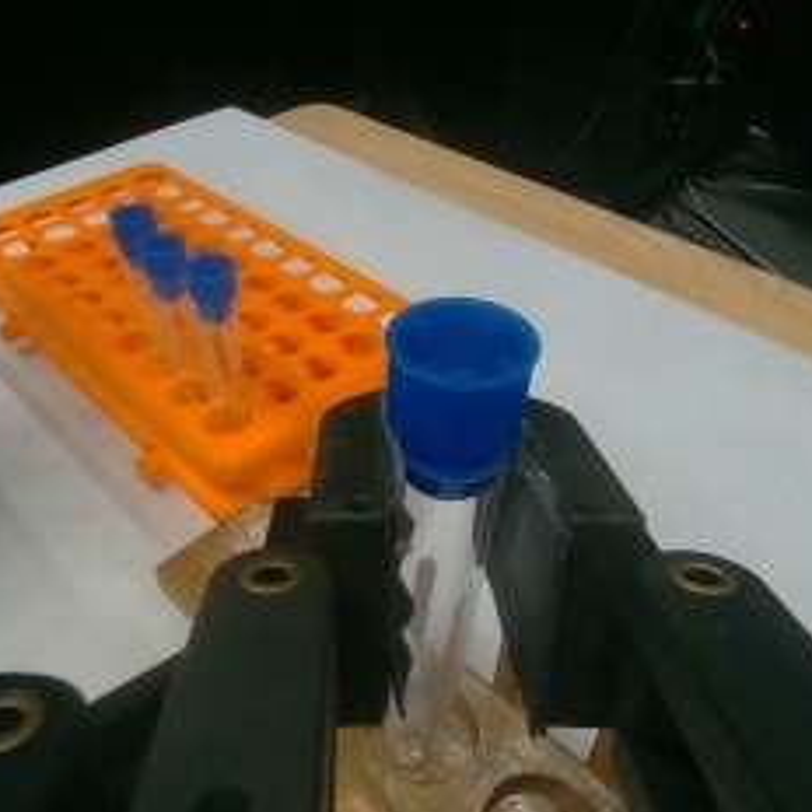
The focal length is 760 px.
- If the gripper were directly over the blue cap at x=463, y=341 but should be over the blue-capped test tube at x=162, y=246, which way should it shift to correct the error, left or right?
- left
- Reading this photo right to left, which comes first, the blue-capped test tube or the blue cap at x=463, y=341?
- the blue cap
